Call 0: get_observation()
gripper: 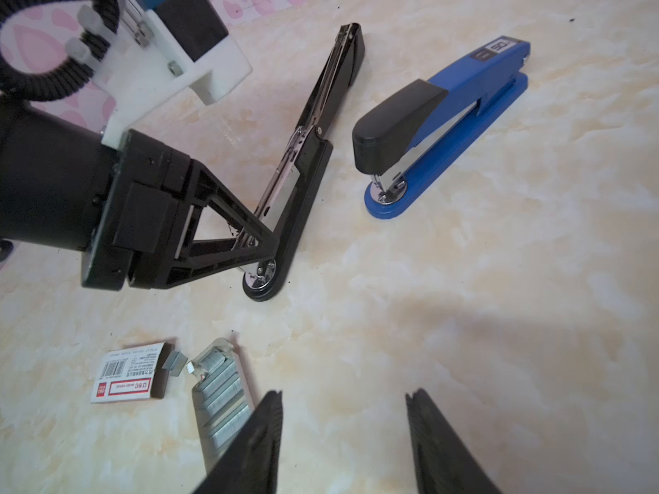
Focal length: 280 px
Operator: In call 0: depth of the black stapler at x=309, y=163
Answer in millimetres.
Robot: about 245 mm
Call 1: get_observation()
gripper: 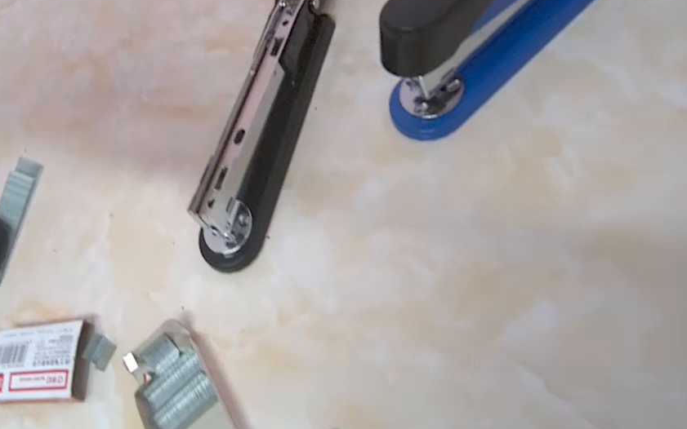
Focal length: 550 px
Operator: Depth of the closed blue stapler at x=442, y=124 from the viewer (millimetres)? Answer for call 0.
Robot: about 182 mm
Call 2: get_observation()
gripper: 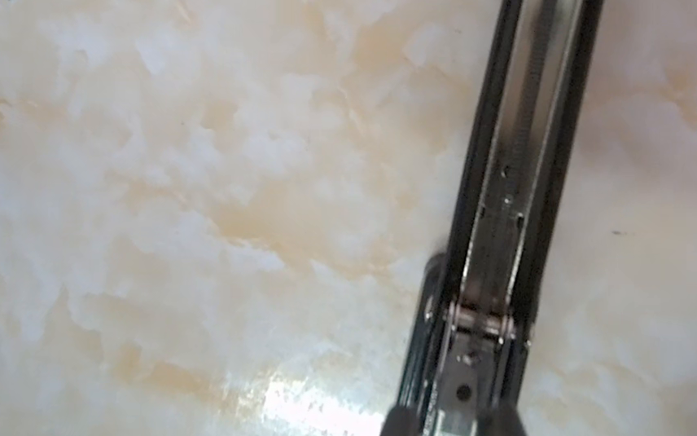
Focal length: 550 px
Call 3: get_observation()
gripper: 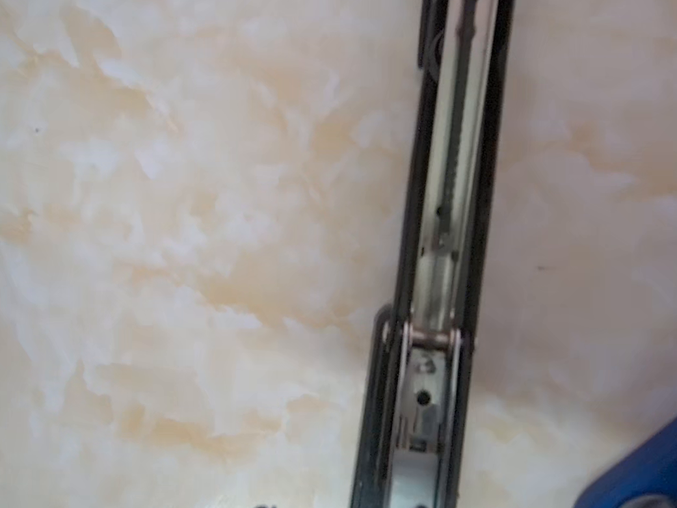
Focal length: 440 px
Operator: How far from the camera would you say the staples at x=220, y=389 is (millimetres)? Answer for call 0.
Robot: about 199 mm
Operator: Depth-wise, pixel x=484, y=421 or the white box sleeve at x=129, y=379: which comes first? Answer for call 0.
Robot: pixel x=484, y=421
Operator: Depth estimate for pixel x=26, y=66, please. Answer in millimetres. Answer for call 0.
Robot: about 521 mm
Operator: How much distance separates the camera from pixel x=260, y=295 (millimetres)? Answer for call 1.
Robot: about 279 mm
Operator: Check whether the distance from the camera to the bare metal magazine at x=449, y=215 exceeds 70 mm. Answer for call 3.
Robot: yes
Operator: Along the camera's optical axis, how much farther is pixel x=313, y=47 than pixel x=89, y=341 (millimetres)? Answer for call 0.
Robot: about 72 mm
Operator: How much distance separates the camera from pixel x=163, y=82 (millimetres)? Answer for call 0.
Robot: about 147 mm
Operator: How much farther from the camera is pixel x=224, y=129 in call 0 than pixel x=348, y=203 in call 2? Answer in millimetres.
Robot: 208 mm
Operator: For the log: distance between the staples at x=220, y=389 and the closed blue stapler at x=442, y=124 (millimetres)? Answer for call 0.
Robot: about 230 mm
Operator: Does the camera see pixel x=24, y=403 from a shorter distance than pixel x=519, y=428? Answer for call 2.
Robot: no
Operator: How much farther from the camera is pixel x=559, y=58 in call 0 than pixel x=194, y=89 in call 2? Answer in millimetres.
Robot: 41 mm
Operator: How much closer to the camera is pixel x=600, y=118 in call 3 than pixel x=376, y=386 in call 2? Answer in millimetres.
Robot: 30 mm
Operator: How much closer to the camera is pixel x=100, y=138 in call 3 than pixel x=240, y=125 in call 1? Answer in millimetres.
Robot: 120 mm
